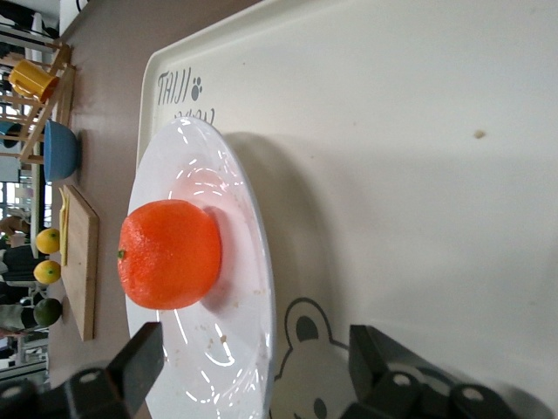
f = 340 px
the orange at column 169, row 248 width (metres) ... 0.062
